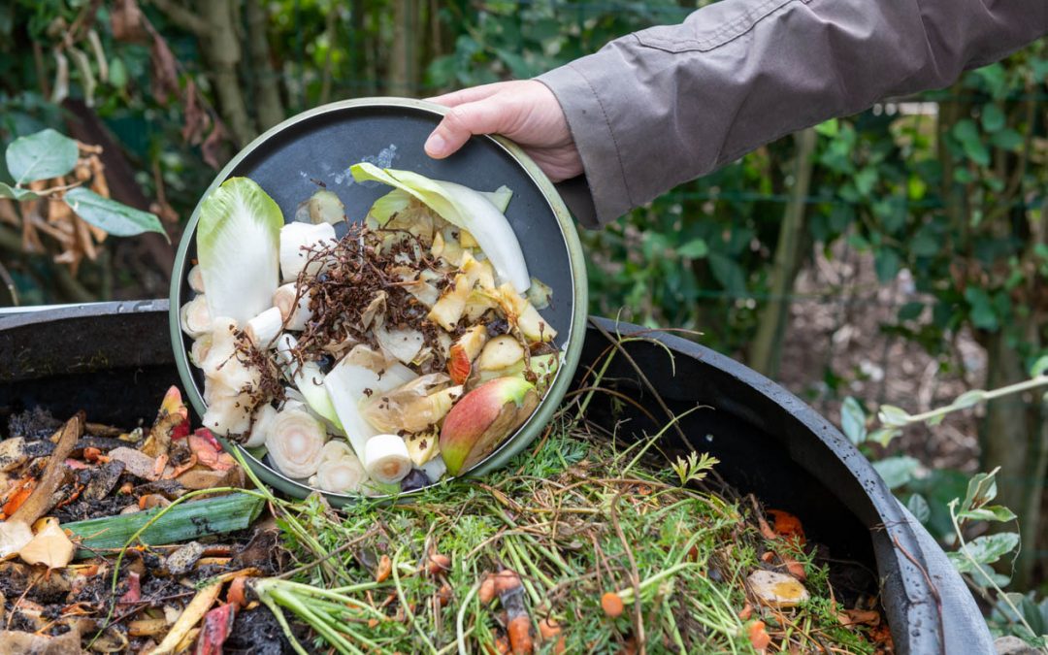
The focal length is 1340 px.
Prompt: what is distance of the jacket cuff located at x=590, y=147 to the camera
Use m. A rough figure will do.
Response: I'd say 1.00 m.

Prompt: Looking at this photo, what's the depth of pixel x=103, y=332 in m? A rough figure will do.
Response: 1.04 m, roughly.

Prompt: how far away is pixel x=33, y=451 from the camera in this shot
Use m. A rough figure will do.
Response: The camera is 1.00 m from pixel x=33, y=451.

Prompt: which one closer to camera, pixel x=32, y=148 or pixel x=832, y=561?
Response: pixel x=832, y=561

